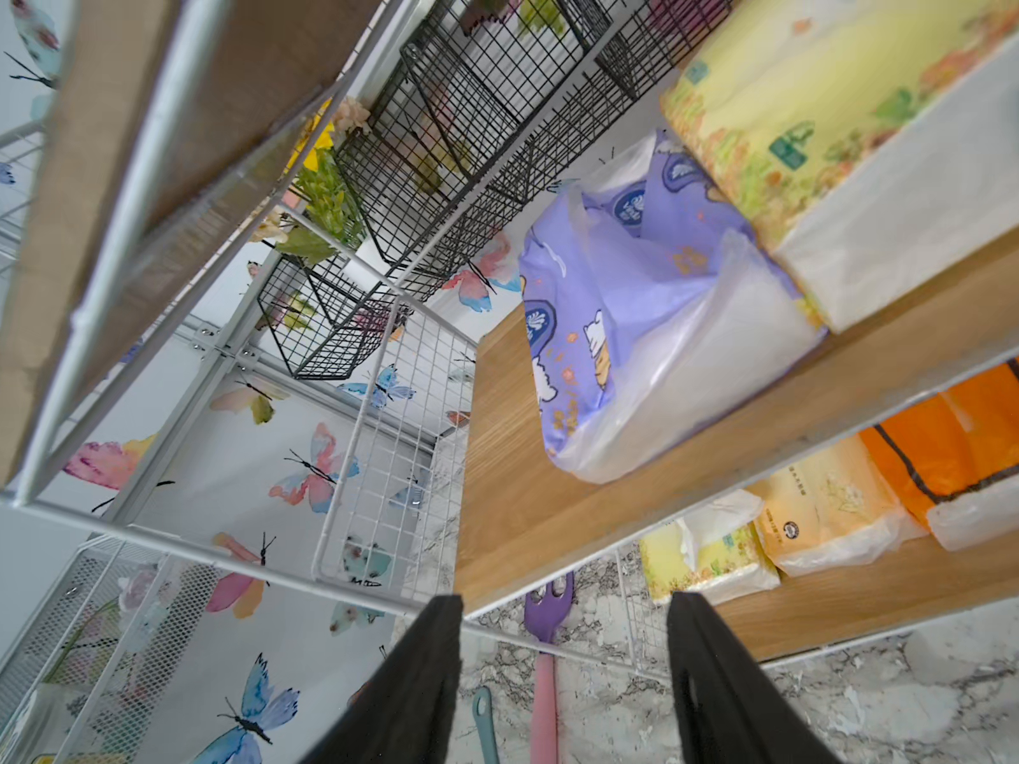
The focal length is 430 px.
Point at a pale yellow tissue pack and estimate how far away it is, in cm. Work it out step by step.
Pixel: (735, 571)
Endpoints: (642, 563), (771, 563)
Size in pixels = 771 − 642 = 129 px
Physical size ≈ 9.7 cm
Depth = focal length × physical size / size in pixels = 430 × 9.7 / 129 = 32.3 cm
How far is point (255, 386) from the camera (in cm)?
72.4
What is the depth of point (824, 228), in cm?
10.6
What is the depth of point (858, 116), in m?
0.100
